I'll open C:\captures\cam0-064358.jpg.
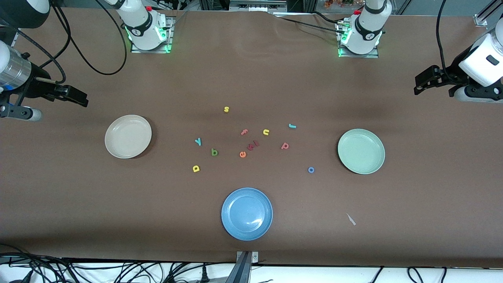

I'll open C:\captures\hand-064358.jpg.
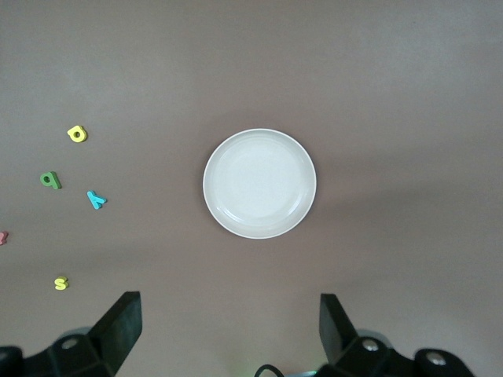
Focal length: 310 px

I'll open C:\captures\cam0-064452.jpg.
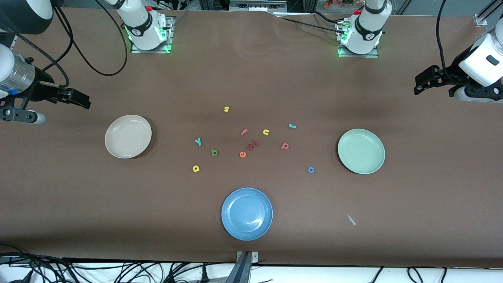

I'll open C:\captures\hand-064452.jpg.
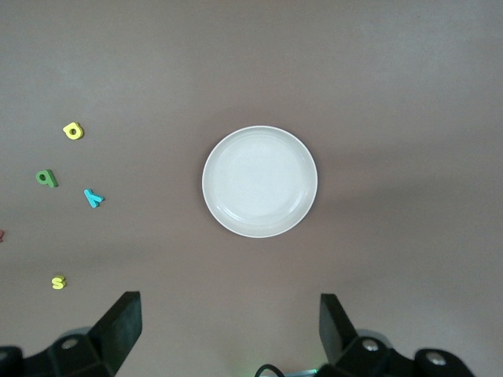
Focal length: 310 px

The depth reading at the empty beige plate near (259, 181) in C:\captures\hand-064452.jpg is 21 inches.
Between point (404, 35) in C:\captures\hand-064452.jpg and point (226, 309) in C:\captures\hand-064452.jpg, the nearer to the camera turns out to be point (404, 35) in C:\captures\hand-064452.jpg.
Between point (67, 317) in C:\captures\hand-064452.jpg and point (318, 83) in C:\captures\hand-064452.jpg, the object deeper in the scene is point (67, 317) in C:\captures\hand-064452.jpg.
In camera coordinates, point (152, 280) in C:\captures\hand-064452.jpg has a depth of 23 inches.
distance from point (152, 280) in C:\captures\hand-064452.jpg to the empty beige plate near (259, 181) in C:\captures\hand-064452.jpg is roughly 11 inches
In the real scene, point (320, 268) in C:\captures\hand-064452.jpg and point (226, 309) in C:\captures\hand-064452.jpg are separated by 8 inches, point to point.
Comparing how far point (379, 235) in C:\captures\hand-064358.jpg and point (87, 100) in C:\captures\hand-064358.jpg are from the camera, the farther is point (379, 235) in C:\captures\hand-064358.jpg.
